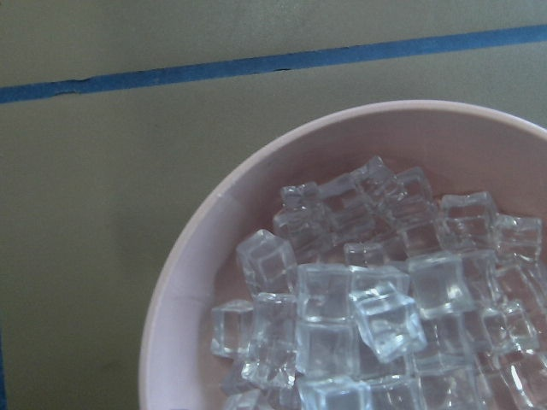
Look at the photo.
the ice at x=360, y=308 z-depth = 6.9 in
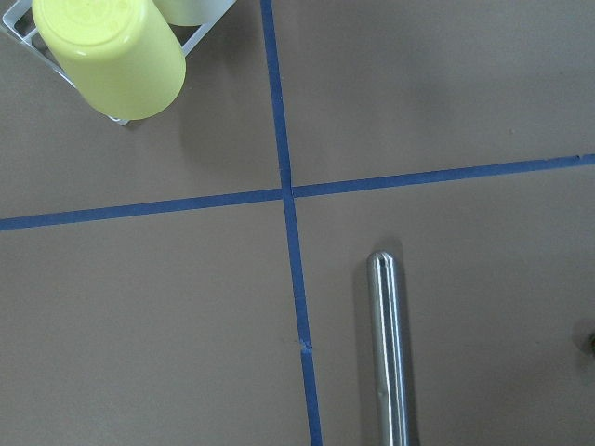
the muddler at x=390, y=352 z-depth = 14.4 in
